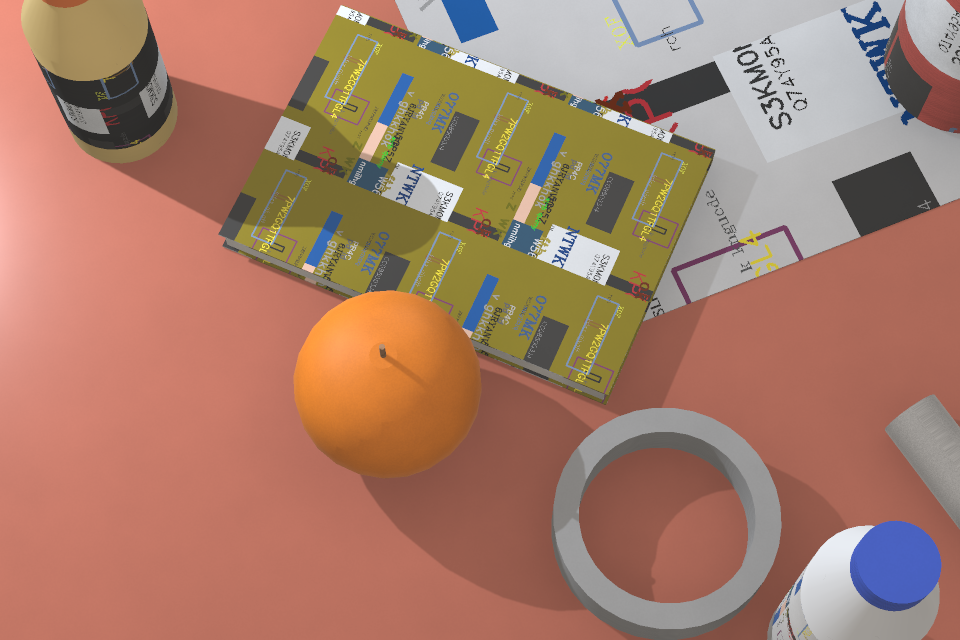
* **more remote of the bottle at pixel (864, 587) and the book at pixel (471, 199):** The book
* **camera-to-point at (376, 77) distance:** 34.1 in
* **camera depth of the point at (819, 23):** 35.2 in
